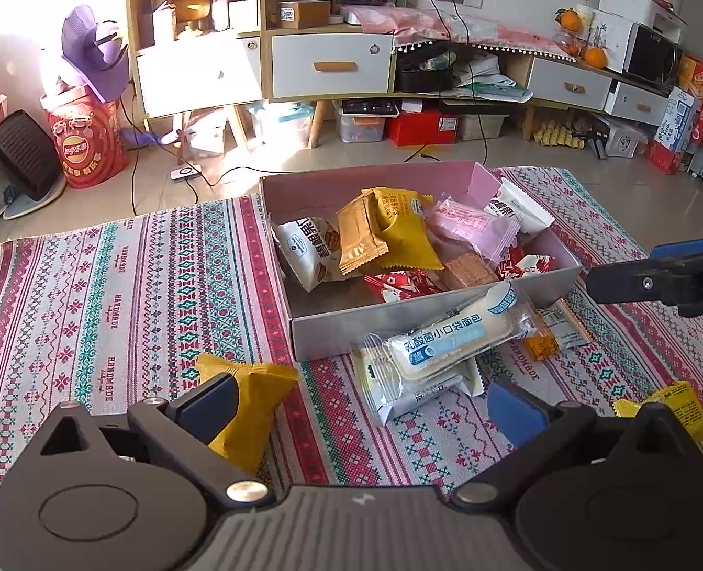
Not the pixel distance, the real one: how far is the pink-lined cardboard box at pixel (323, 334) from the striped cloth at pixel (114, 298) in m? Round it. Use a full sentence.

The actual distance between the pink-lined cardboard box at pixel (323, 334) and the striped cloth at pixel (114, 298) is close to 0.21m.

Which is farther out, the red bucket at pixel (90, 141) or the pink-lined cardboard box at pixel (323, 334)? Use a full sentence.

From the camera's viewpoint, the farther of the red bucket at pixel (90, 141) and the pink-lined cardboard box at pixel (323, 334) is the red bucket.

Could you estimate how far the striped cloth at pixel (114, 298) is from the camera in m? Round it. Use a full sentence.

The distance from the camera to the striped cloth at pixel (114, 298) comes out to 0.31m.

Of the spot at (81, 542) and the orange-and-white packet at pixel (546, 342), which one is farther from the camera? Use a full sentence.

Between the orange-and-white packet at pixel (546, 342) and the spot at (81, 542), the object deeper in the scene is the orange-and-white packet at pixel (546, 342).

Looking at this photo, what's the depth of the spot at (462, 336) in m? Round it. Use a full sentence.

The depth at the spot at (462, 336) is 0.24m.

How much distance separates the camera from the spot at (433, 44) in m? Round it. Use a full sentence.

The camera sees the spot at (433, 44) at a depth of 1.04m.

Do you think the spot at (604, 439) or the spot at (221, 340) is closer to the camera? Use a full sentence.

Of the spot at (221, 340) and the spot at (604, 439), the one nearer the lens is the spot at (604, 439).

